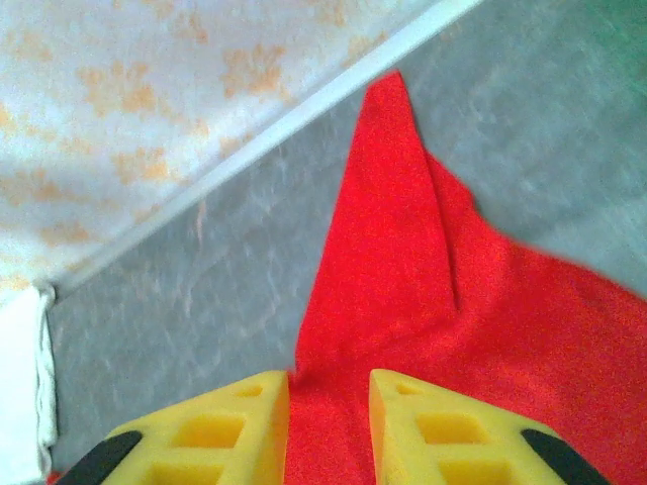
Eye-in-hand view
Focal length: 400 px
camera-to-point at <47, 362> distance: 46.6 cm
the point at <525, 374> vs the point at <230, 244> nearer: the point at <525, 374>
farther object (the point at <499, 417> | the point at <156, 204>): the point at <156, 204>
